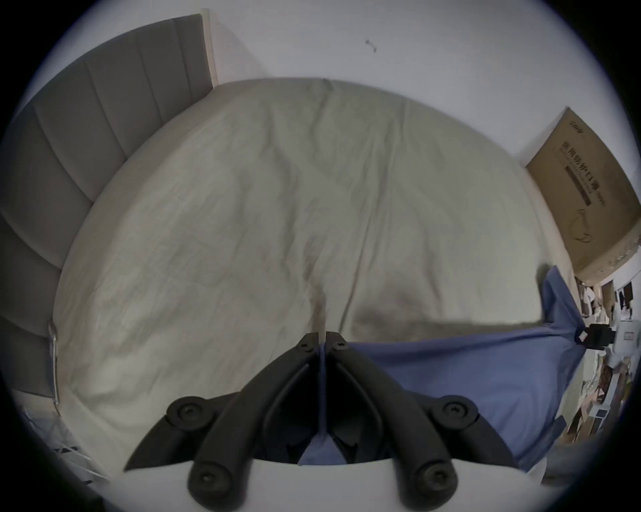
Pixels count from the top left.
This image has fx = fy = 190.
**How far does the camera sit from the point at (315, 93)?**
roughly 0.383 m

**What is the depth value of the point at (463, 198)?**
roughly 0.250 m

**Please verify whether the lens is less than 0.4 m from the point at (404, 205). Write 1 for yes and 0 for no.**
1

